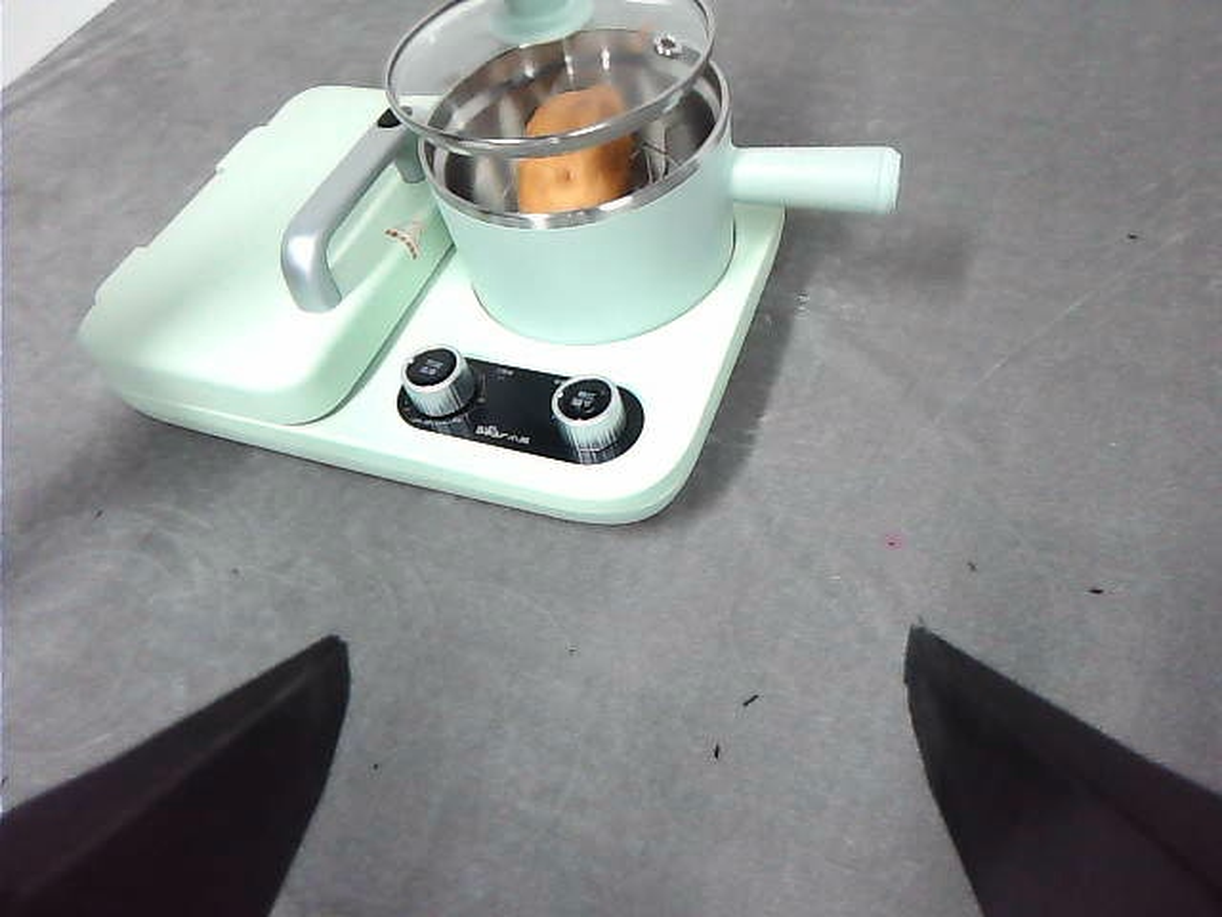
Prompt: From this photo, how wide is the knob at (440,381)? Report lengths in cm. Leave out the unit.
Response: 3.4

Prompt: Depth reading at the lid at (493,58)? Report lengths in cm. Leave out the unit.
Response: 42.1

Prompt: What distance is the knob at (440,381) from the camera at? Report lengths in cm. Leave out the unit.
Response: 42.8

